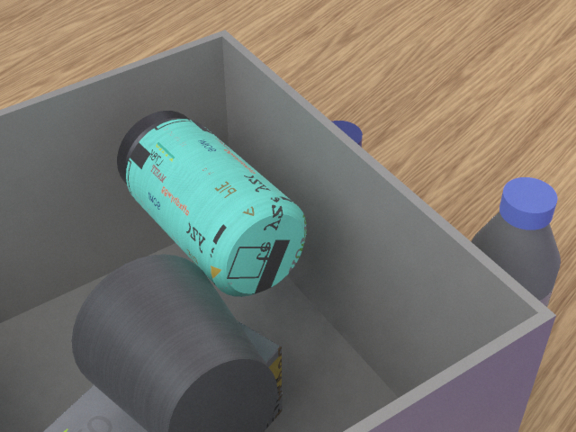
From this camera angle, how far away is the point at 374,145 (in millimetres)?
774

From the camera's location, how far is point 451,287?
0.473 m

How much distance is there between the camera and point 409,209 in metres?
0.478

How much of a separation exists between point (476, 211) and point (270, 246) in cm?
28.1

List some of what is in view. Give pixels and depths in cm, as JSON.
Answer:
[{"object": "jar", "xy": [211, 202], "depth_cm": 48.0}]

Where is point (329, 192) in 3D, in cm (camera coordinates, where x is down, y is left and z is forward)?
(-1.5, -2.6, 54.8)

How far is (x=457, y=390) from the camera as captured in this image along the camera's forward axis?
1.315 feet

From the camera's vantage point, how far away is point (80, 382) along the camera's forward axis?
59.0 centimetres

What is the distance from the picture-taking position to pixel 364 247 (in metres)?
0.538

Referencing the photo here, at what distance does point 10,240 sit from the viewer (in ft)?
1.928

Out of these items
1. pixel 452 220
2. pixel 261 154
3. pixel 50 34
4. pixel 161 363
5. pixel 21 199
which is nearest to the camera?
pixel 161 363

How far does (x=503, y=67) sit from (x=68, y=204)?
1.524 feet

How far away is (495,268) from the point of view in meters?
0.438

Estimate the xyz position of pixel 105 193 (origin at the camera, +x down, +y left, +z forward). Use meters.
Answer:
(-0.016, 0.126, 0.612)

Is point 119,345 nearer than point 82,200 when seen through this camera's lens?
Yes

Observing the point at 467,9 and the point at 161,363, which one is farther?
the point at 467,9

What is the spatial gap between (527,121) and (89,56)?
16.76 inches

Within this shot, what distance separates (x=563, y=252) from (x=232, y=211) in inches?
12.68
